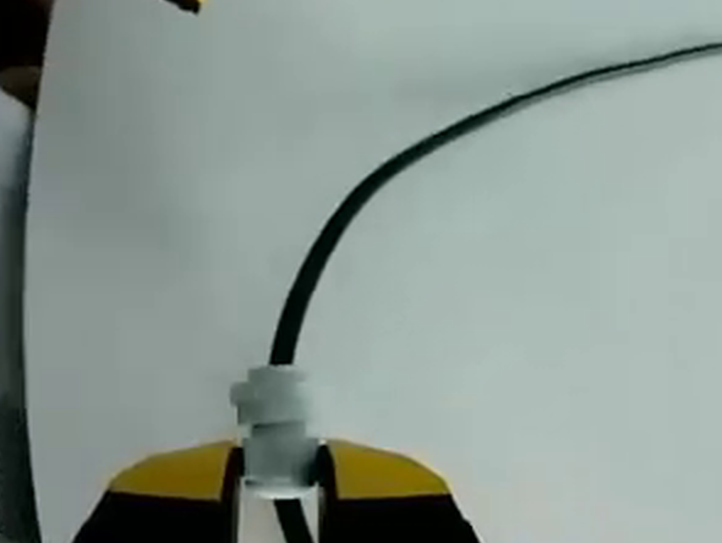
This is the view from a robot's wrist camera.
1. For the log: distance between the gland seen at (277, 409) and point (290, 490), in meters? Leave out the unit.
0.020
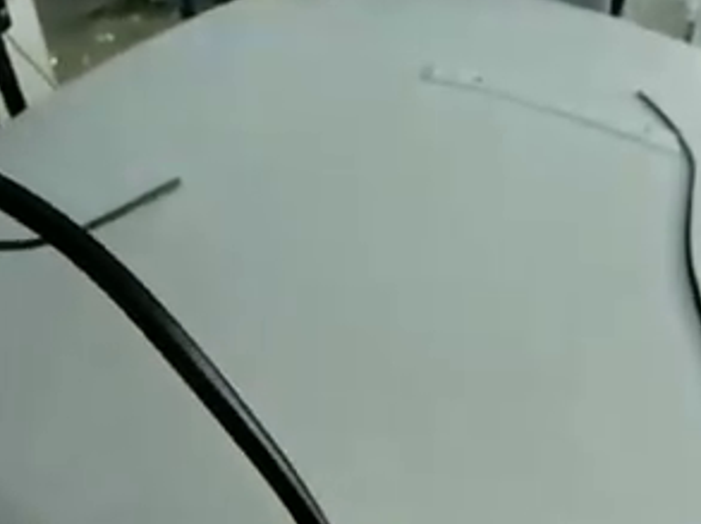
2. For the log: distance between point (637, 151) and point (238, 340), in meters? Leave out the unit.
0.426
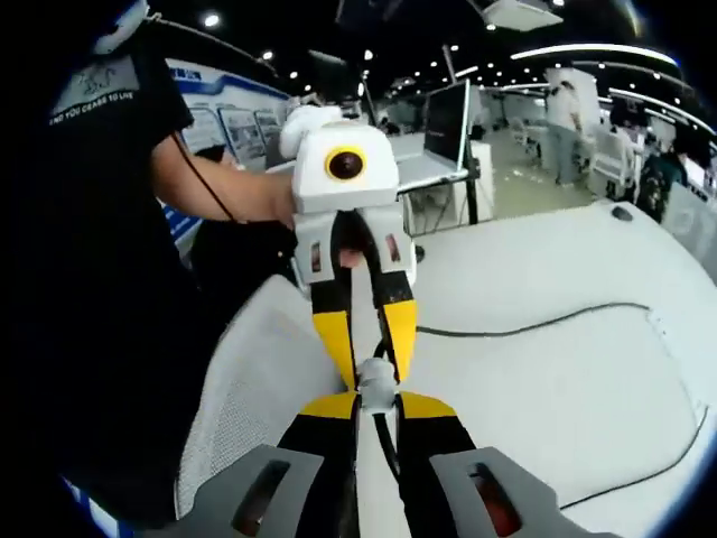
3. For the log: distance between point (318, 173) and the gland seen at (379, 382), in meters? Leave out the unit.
0.130
